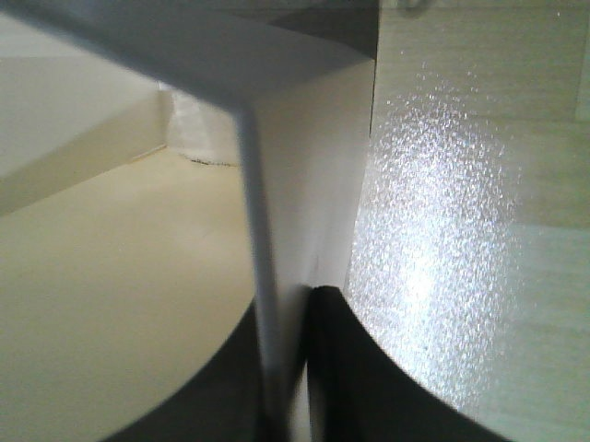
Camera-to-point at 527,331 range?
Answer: 610 millimetres
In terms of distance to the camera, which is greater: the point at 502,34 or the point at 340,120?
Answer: the point at 502,34
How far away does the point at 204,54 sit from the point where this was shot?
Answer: 74 millimetres
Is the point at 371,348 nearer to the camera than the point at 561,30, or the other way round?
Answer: the point at 371,348
